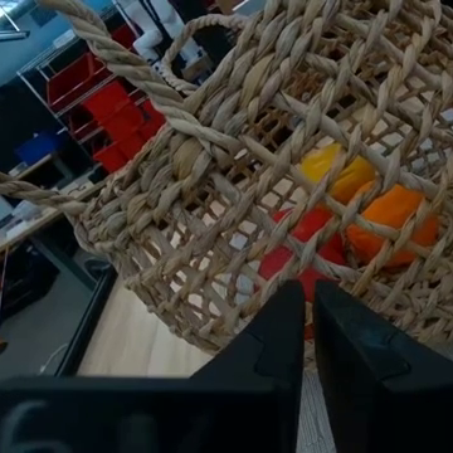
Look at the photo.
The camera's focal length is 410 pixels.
1. Relative to the hand, does the basket near (342, 64) fall on the left or right?
Right.
2. In the wrist camera, up or down from the end effector centerline, how far is the basket near (342, 64)?
6.3 centimetres up.
3. What's the forward offset of the basket near (342, 64) from the fingertips along the tool axis?
10.2 centimetres.
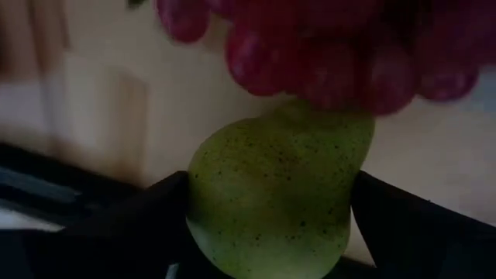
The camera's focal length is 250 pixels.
4. In the wrist camera, up or down from the end effector centerline, how far is the green pear near (274, 167)?
1.7 centimetres up.
